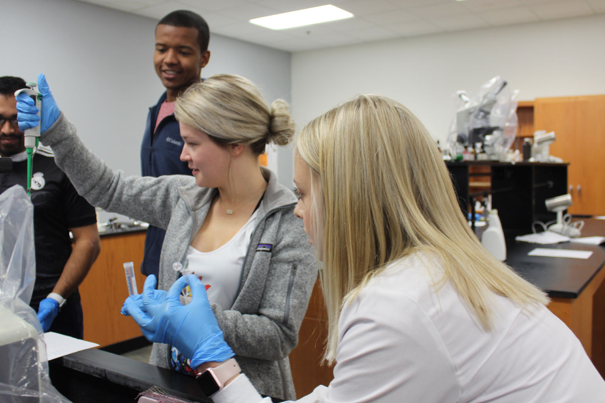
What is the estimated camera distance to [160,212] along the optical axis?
1.42 meters

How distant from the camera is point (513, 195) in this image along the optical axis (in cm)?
366

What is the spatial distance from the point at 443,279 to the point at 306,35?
6.19 metres

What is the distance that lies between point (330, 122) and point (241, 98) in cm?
53

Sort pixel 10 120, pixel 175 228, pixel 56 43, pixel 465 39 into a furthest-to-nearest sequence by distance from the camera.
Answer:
pixel 465 39 > pixel 56 43 > pixel 10 120 > pixel 175 228

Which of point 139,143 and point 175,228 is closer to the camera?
point 175,228

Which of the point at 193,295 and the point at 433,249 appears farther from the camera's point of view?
the point at 193,295

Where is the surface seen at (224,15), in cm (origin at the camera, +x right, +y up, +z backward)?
(-83, 196, -537)

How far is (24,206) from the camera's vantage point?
82 cm

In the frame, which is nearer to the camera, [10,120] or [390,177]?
[390,177]

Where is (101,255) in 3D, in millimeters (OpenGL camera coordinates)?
(-1271, -344, -3200)

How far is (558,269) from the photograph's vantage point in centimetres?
231

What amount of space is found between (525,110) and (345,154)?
19.3 feet

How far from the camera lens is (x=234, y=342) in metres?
1.11

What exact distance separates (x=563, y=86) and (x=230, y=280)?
5.78 meters

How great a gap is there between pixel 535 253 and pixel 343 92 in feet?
15.8

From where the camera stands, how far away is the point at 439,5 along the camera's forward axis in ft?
16.9

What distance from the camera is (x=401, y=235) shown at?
76 centimetres

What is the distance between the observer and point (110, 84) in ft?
16.3

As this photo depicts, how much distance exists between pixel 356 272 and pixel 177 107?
74 centimetres

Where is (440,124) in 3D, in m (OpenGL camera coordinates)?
(1.75, 0.98, -6.55)

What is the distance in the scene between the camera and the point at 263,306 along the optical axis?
1214 mm

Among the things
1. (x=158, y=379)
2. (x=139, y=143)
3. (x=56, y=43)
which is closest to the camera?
(x=158, y=379)
